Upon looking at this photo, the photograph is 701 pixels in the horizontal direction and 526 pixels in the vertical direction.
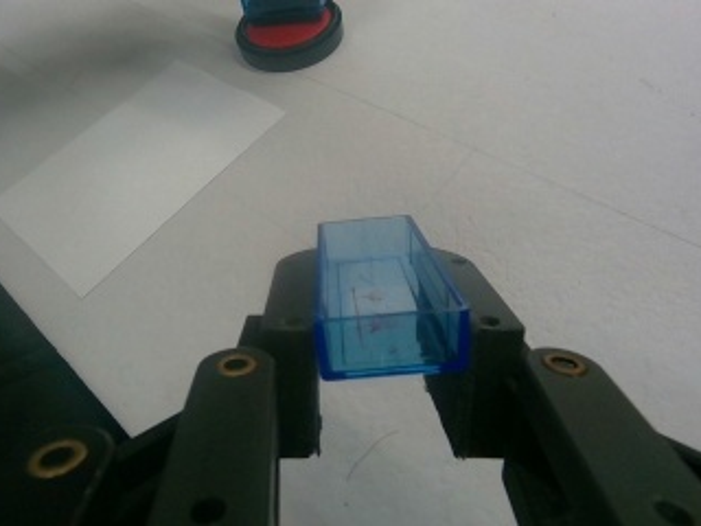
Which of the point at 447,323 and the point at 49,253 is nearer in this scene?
the point at 447,323

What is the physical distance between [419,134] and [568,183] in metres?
0.076

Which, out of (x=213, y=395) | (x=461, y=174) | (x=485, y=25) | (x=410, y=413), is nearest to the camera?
(x=213, y=395)

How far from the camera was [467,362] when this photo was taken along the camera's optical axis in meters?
0.077

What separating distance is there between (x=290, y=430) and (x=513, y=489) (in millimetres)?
36

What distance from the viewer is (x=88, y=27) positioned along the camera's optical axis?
352 millimetres

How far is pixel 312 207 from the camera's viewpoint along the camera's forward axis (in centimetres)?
23.2

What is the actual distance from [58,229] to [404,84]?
206mm

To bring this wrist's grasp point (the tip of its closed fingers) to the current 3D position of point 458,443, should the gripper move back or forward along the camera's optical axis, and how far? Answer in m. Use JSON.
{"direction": "back", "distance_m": 0.032}

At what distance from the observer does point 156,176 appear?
257 mm

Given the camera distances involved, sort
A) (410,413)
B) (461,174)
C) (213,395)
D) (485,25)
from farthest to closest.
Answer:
(485,25) > (461,174) > (410,413) > (213,395)

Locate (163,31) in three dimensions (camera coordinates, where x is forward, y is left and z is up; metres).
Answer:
(0.335, 0.135, 0.167)

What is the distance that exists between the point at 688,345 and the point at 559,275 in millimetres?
49

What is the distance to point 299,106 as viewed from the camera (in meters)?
0.273

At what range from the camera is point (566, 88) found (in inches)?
10.02

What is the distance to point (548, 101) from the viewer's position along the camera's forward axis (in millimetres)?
251

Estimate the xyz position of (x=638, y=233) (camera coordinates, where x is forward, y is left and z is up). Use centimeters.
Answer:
(20.4, -12.0, 1.2)

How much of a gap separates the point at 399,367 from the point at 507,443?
0.021m

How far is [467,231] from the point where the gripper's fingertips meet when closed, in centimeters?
11.4

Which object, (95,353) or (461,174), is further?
(461,174)

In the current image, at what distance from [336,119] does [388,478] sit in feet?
0.604

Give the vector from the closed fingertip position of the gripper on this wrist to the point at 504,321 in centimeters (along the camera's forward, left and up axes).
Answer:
(-3.5, -2.1, -0.3)

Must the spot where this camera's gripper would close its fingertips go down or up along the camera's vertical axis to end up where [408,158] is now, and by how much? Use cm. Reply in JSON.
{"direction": "up", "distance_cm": 5.9}

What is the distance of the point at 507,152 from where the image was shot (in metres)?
0.236

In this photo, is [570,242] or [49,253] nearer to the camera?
[570,242]

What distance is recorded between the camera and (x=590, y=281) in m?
0.194

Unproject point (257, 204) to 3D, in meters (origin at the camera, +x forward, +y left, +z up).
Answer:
(0.237, 0.047, 0.029)
